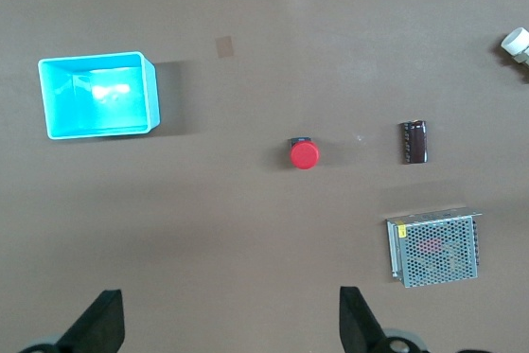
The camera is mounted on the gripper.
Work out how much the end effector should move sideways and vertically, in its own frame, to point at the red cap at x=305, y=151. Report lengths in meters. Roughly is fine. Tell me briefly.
Move 0.07 meters to the right and 0.04 meters up.
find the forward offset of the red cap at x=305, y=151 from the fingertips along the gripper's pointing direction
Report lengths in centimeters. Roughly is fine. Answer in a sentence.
The along-axis distance from the fingertips to the red cap at x=305, y=151 works out to 33 centimeters.
